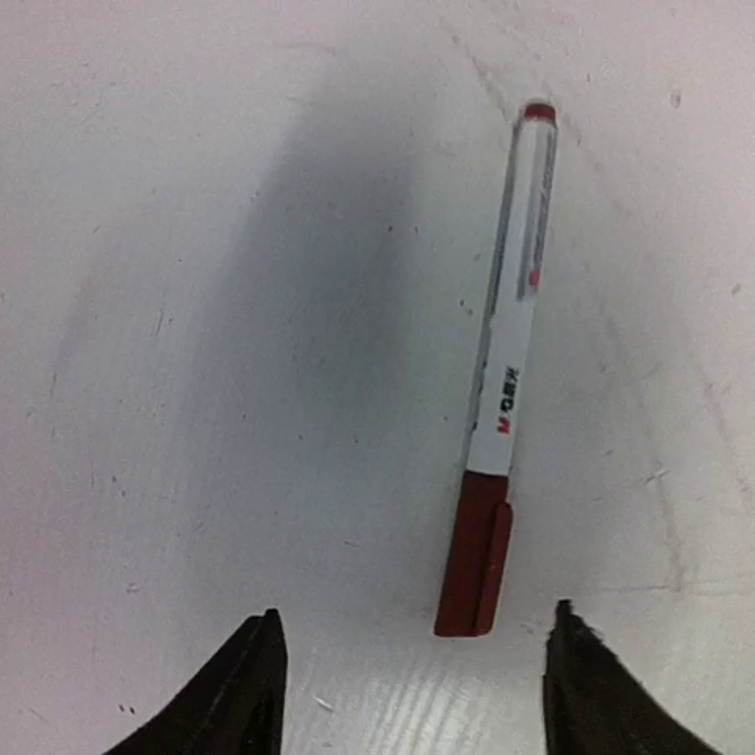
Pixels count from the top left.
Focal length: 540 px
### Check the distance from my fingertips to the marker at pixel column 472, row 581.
About 33 mm from the marker at pixel column 472, row 581.

